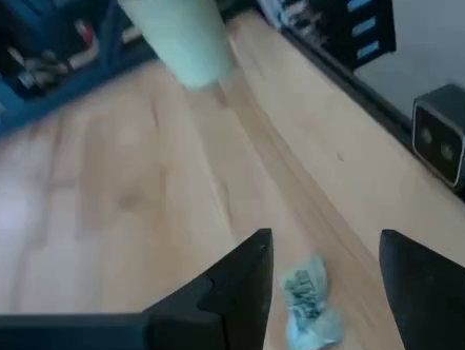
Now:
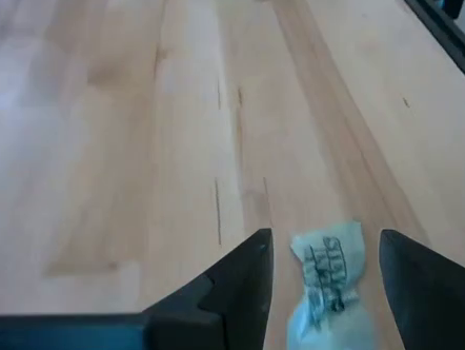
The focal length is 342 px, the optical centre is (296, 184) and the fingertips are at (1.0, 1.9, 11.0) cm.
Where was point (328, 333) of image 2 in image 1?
[312, 333]
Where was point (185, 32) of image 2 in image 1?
[177, 149]
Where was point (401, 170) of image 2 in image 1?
[344, 208]
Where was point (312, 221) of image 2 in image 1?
[287, 263]
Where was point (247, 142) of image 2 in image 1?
[236, 220]
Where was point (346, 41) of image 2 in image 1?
[290, 122]
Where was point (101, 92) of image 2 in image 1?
[130, 213]
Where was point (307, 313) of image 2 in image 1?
[295, 323]
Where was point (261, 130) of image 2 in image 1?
[244, 208]
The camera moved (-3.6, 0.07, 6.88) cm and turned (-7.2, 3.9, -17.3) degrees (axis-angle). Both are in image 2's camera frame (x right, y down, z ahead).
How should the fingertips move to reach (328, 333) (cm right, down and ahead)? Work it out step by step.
Match in image 1: (312, 333)
Lens distortion: small
With the camera's turn undone = (312, 333) rotated by (7.2, -3.9, 17.3) degrees = (252, 280)
Disparity in x = 252 - 328 = -76 px
Pixels from centre = 252 - 296 = -44 px
Depth = (focal length × move right - pixels from centre × move ahead) / disparity = (342 × (-3.6) - (-44) × 6.88) / (-76) = (-1231.2 - (-302.72)) / (-76) = -928.48 / (-76) = 12.2 cm
Right of the camera = (x - centre x) × depth / focal length = (328 - 296) × 12.2 / 342 = 1.1 cm
Down from the camera = (y - centre y) × depth / focal length = (333 - 184) × 12.2 / 342 = 5.3 cm
Offset = (right, down, depth) - fingertips = (1.1, 5.3, 12.2) - (1.0, 1.9, 11.0) = (0.1, 3.4, 1.2) cm
Is that point where the fingertips would close? no
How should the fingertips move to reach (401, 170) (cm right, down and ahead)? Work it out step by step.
Match in image 1: (344, 208)
Lens distortion: small
With the camera's turn undone = (344, 208) rotated by (7.2, -3.9, 17.3) degrees = (318, 175)
Disparity in x = 318 - 401 = -83 px
Pixels from centre = 318 - 296 = 22 px
Depth = (focal length × move right - pixels from centre × move ahead) / disparity = (342 × (-3.6) - 22 × 6.88) / (-83) = (-1231.2 - 151.36) / (-83) = -1382.56 / (-83) = 16.7 cm
Right of the camera = (x - centre x) × depth / focal length = (401 - 296) × 16.7 / 342 = 5.1 cm
Down from the camera = (y - centre y) × depth / focal length = (170 - 184) × 16.7 / 342 = -0.7 cm
Offset = (right, down, depth) - fingertips = (5.1, -0.7, 16.7) - (1.0, 1.9, 11.0) = (4.1, -2.6, 5.7) cm
Is that point where the fingertips would close? no
